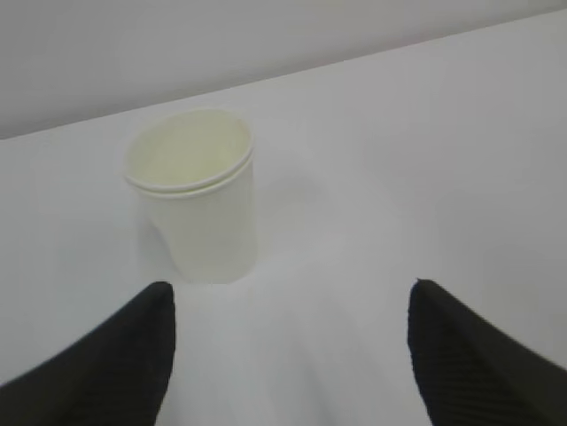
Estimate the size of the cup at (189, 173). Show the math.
Actual size ≈ 10.3 cm
Opposite edges: (187, 112), (193, 282)
Apparent size = √((193 − 187)² + (282 − 112)²) = 170 px
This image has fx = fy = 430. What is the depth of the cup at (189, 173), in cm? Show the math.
Distance from the camera = focal length × actual size / apparent size = 430 × 10.3 / 170 = 26.1 cm
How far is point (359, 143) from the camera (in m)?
0.378
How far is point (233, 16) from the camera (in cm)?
46.0
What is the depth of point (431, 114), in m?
0.404
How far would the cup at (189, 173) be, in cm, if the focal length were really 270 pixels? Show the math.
Distance from the camera = focal length × actual size / apparent size = 270 × 10.3 / 170 = 16.4 cm
